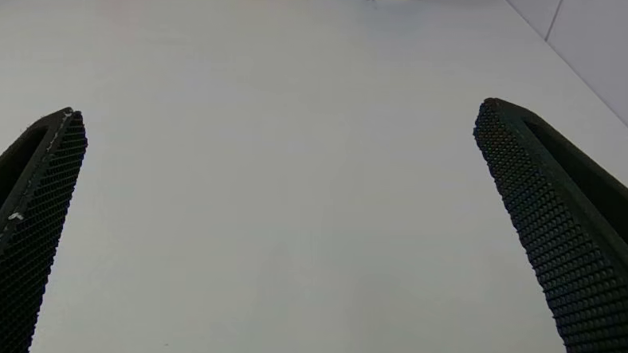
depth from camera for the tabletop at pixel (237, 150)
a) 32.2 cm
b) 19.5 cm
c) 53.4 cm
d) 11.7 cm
a
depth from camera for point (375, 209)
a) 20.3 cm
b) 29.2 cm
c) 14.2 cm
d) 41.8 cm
b
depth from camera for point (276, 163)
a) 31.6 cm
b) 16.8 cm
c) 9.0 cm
a
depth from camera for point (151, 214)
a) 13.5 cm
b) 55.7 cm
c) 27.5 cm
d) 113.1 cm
c
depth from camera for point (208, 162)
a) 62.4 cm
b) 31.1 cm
b
